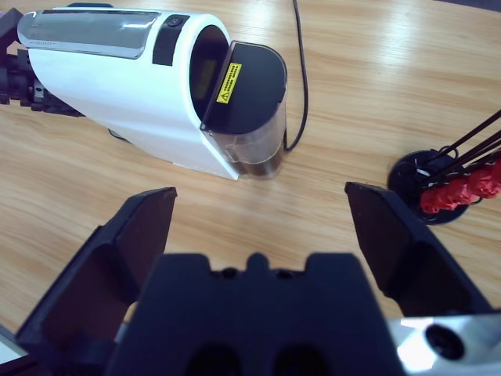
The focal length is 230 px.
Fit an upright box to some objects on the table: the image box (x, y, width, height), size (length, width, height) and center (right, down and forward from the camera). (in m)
1. white coffee machine: [17, 6, 270, 173]; [0.325, 0.101, 0.223]; [-0.116, -0.097, 0.314] m

